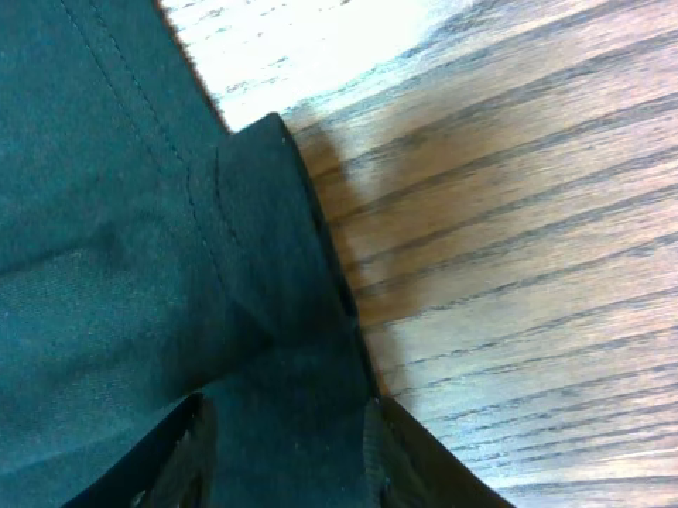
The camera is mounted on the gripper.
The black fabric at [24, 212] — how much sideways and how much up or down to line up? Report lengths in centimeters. left 6.9 cm, up 3.1 cm
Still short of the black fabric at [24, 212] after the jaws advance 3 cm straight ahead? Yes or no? yes
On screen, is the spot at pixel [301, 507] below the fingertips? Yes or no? yes
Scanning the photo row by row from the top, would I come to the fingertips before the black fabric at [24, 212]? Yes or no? no
